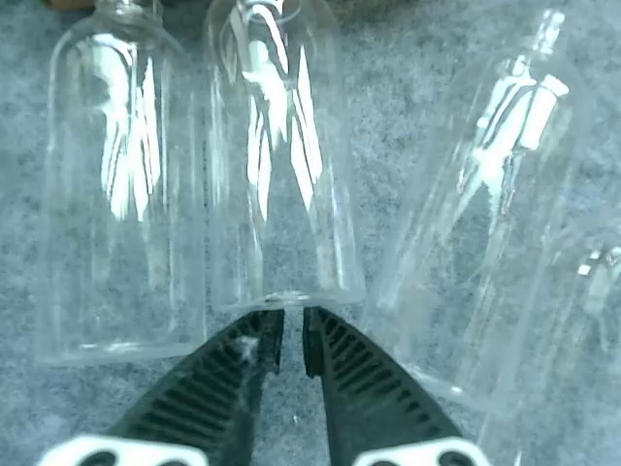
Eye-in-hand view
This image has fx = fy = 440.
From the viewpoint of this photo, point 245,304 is 14cm away.
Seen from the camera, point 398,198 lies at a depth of 15cm.
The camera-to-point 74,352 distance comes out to 14cm.
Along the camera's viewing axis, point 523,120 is 15cm out.
